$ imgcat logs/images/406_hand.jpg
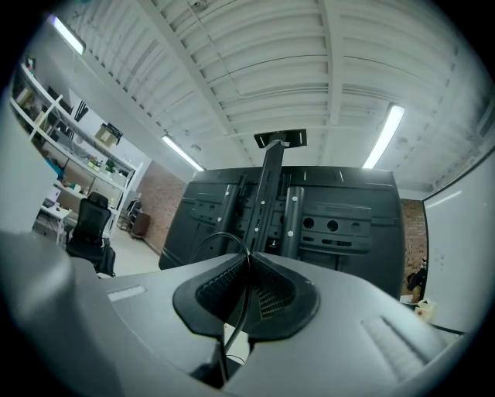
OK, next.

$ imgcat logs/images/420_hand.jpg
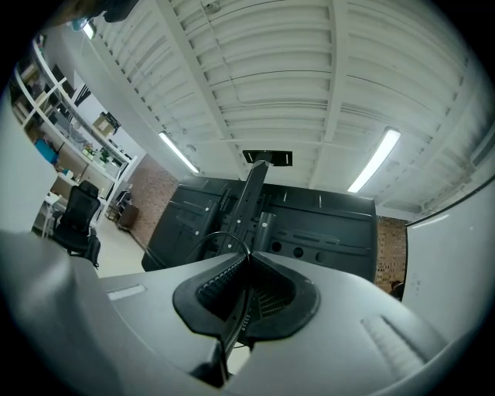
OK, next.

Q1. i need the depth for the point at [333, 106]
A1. 82.1cm

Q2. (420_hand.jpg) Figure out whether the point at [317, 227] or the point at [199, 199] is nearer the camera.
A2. the point at [317, 227]

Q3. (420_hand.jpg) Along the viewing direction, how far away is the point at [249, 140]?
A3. 160.2cm

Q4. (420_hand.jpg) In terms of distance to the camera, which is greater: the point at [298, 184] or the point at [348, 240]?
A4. the point at [298, 184]

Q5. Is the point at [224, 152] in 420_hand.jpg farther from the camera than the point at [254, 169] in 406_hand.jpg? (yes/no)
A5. yes

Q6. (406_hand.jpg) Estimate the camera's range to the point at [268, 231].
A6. 32.9cm

